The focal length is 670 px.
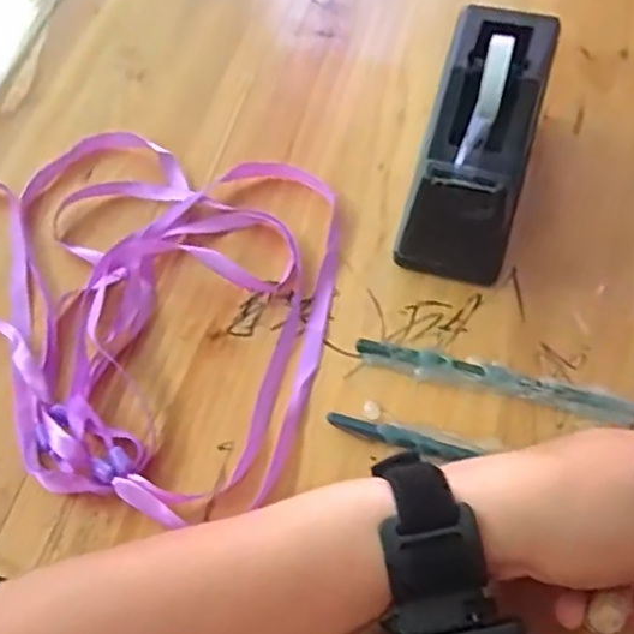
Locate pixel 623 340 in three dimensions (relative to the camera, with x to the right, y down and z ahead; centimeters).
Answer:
(16.6, 1.5, 36.6)

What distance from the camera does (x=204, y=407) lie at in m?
0.349

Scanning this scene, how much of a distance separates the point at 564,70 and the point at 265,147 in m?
0.214

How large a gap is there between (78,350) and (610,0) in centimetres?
46.3

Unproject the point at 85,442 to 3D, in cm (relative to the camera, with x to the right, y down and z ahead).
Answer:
(-11.5, 6.4, 32.6)

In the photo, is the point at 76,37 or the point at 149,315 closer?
the point at 149,315

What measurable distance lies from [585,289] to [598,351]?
0.137 feet

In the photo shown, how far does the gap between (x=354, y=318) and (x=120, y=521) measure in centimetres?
16.4

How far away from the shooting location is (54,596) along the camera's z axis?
0.238 meters

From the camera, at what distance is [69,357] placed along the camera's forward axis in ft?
1.190

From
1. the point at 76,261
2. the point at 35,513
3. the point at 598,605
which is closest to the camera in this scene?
the point at 598,605

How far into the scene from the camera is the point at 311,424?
1.108 feet

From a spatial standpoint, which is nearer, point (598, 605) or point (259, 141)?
point (598, 605)

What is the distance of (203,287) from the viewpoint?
0.390 meters

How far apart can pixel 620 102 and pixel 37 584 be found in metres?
0.456

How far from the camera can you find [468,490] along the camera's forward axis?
238 mm

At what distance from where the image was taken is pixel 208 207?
0.421m

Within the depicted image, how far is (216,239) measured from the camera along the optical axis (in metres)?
0.412

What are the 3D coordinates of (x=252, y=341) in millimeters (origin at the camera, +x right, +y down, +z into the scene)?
(-36, 15, 373)

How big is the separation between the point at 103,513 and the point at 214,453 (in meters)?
0.061

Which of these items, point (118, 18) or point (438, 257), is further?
point (118, 18)

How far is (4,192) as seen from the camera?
1.461ft

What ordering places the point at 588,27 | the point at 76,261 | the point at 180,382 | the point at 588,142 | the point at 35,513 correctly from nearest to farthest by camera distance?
the point at 35,513 → the point at 180,382 → the point at 76,261 → the point at 588,142 → the point at 588,27
